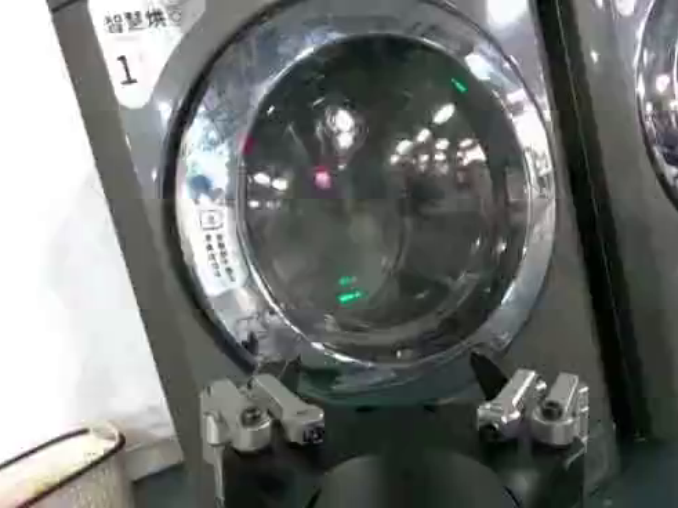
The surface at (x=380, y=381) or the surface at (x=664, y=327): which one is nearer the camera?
the surface at (x=380, y=381)

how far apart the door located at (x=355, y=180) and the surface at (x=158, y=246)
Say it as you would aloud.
twenty-nine centimetres

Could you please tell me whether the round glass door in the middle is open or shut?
The round glass door appears to be shut.

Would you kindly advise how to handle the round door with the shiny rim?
Grip it gently by its rim and swing it slowly, without knocking the glass.

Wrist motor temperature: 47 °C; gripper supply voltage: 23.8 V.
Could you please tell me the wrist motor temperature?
47 °C

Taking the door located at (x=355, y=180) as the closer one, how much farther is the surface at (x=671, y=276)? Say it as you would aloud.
twelve centimetres

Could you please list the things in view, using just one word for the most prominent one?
Dryer

